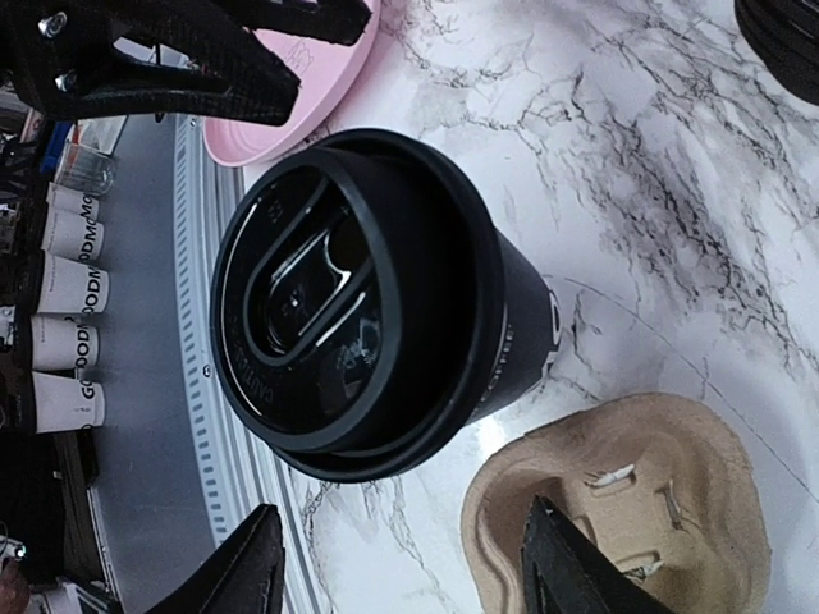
From the wrist camera view, is the lid at [339, 338] on the gripper's left side? True or false?
Answer:
true
Report the distance the lid at [339, 338] lies ahead of the fingertips along the gripper's heading.
Answer:
0.016 m
As the gripper's camera sees it, which way, up or down, to aim at the lid at [339, 338]?
Answer:
up
